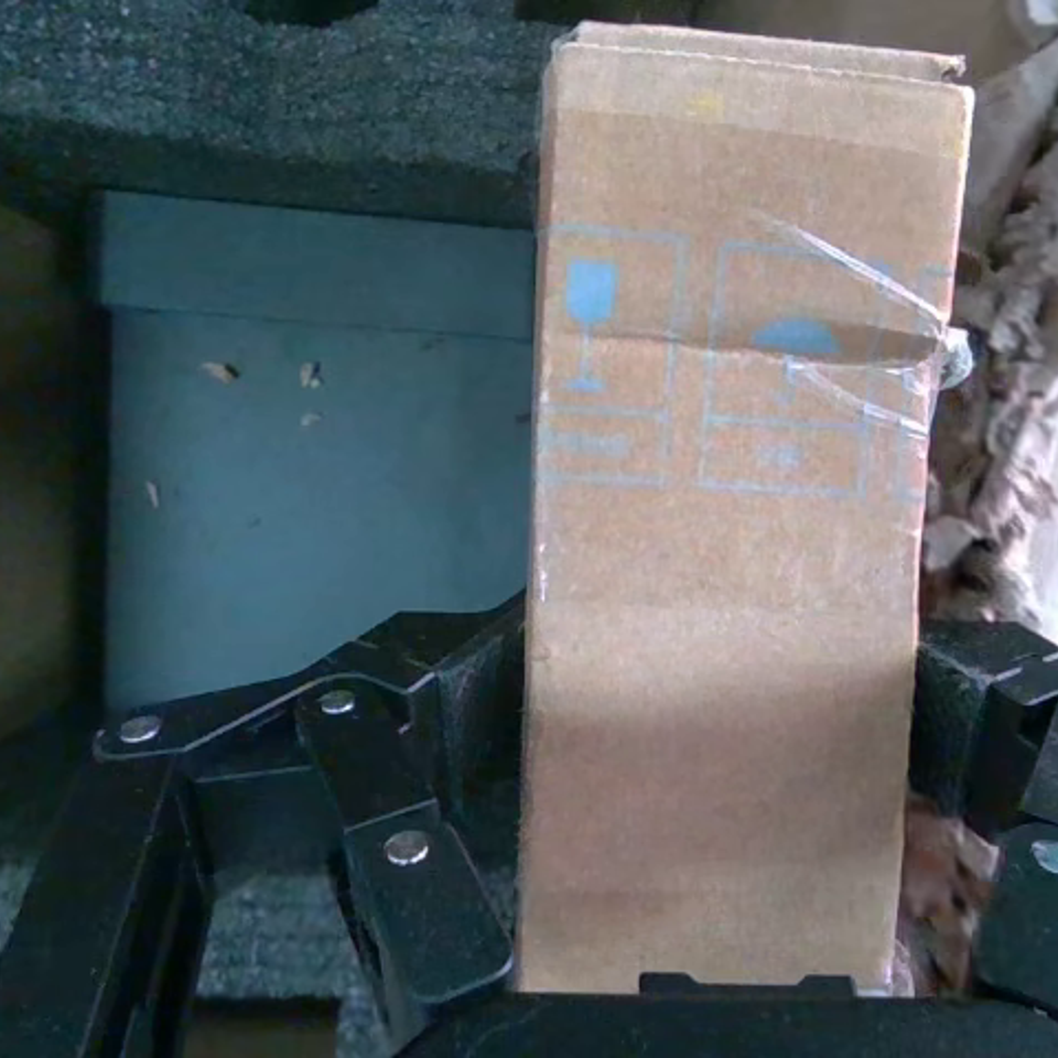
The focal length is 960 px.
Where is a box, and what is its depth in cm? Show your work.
Pixel: (730, 358)
Edge pixels: (535, 505), (917, 530)
Size in pixels = √((917 − 535)² + (530 − 505)²) = 383 px
Actual size ≈ 5.0 cm
Depth = focal length × actual size / size in pixels = 960 × 5.0 / 383 = 12.5 cm
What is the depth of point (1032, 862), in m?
0.09
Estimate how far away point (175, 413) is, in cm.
39.7
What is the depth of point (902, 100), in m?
0.12
